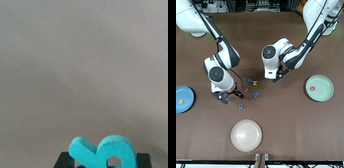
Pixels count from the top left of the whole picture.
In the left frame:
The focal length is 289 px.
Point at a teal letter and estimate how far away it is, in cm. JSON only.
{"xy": [103, 162], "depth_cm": 14.8}
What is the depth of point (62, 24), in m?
0.19
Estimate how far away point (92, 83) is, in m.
0.20
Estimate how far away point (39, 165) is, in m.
0.21
